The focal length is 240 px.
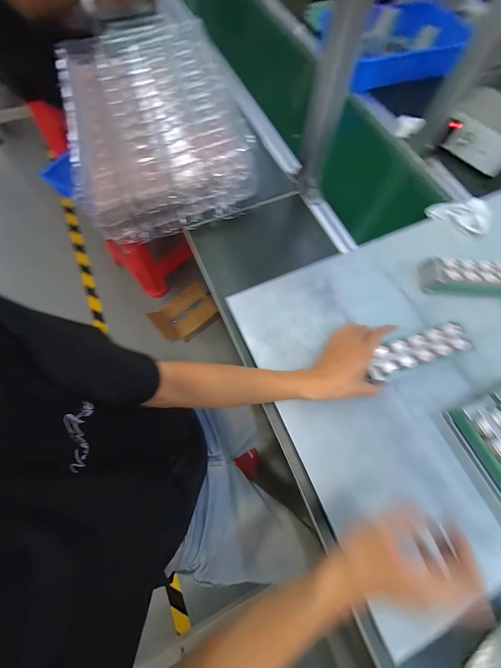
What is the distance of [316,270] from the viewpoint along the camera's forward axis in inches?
19.35

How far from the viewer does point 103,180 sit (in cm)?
52.4

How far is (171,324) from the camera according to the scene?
1.170m

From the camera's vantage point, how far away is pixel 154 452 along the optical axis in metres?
0.497

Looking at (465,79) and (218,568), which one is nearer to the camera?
(218,568)

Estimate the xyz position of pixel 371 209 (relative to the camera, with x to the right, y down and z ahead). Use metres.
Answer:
(0.405, -0.418, 0.821)

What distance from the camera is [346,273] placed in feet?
1.595

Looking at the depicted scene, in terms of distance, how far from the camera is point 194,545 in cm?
47.8

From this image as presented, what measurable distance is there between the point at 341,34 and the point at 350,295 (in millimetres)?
401

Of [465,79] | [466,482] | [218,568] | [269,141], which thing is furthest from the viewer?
[269,141]

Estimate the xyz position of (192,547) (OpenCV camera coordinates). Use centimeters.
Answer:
(-11.2, 41.4, 47.4)

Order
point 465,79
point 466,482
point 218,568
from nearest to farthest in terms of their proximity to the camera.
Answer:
point 466,482 < point 218,568 < point 465,79

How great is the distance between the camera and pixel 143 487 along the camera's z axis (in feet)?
1.561

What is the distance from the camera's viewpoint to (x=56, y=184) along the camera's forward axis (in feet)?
2.746

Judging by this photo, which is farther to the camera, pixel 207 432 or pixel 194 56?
pixel 194 56

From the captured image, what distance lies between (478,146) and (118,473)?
45.10 inches

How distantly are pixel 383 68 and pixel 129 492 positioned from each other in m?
1.280

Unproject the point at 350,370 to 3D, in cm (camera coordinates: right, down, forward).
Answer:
(15.0, 5.4, 36.5)

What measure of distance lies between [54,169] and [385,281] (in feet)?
3.457

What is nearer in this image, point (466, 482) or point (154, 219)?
point (466, 482)

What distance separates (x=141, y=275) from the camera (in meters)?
1.236

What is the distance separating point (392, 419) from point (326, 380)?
136 mm

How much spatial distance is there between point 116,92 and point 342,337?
75.1cm
